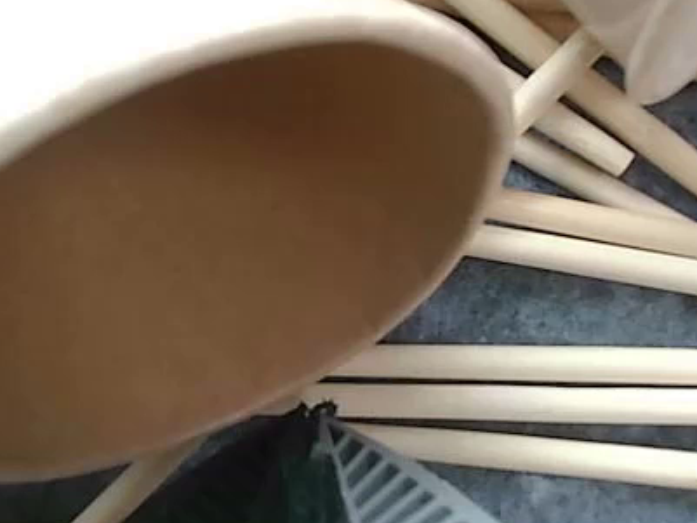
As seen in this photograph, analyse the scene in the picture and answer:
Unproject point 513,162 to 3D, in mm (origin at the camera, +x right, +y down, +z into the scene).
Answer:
(29, -18, 142)

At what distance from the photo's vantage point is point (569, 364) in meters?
0.128

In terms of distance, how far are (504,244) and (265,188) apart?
42 millimetres

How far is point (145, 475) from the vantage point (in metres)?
0.135

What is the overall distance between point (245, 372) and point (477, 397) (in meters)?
0.039

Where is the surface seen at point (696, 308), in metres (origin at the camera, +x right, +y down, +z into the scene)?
(0.058, 0.008, 0.132)

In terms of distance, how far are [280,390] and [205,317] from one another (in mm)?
19

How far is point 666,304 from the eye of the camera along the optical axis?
0.435 ft

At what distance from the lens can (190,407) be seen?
0.123 m

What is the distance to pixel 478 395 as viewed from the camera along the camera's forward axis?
0.427ft

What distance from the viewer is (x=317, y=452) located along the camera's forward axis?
0.120 metres

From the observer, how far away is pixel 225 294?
0.133m

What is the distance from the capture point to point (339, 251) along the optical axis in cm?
13.1

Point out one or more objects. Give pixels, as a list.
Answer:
- tipped paper cup (127, 103)
